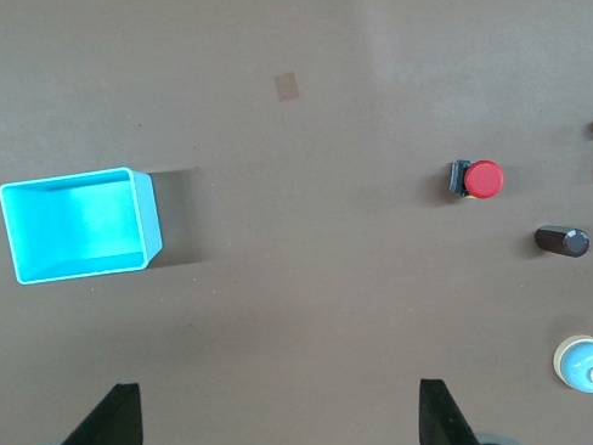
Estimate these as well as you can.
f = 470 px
Estimate the distance from the camera to point (236, 382).
[A] 899 millimetres
[B] 586 millimetres
B
Is point (167, 321) nearer than 400 millimetres to the camera or not?
[A] Yes
[B] No
B
I need to know which of point (532, 67) and point (73, 435) is farther from the camera.
[A] point (532, 67)
[B] point (73, 435)
A
From the camera, how far is point (354, 433)?
[A] 1161 millimetres
[B] 297 millimetres
[C] 150 millimetres
[D] 587 millimetres
D
Is point (100, 16) less than 390 millimetres away from where the picture was taken?
[A] Yes
[B] No
B
